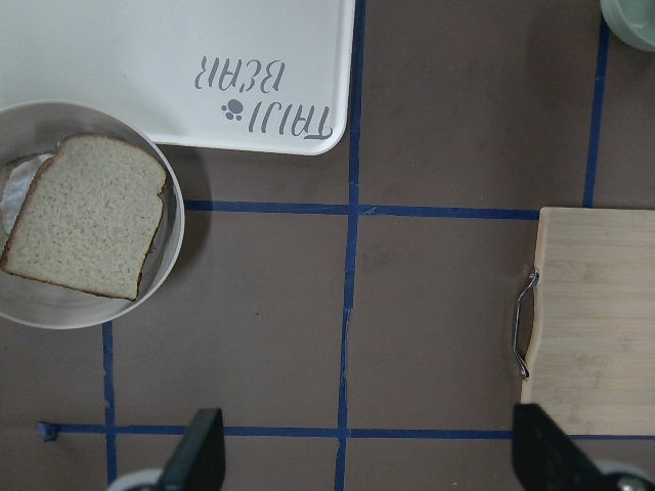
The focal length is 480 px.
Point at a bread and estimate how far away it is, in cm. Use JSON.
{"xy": [87, 222], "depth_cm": 42.7}
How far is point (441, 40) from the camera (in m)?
0.453
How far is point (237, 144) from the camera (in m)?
0.459
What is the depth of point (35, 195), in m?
0.416
